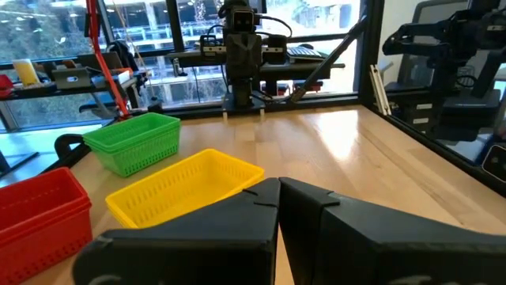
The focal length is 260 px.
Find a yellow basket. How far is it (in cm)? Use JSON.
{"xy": [209, 176], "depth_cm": 38.8}
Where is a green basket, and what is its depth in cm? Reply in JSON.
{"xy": [132, 143], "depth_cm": 46.2}
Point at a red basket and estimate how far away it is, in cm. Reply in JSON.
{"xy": [44, 202], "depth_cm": 36.0}
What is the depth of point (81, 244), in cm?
31.7
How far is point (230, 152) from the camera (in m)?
0.54
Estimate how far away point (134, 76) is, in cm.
223.3
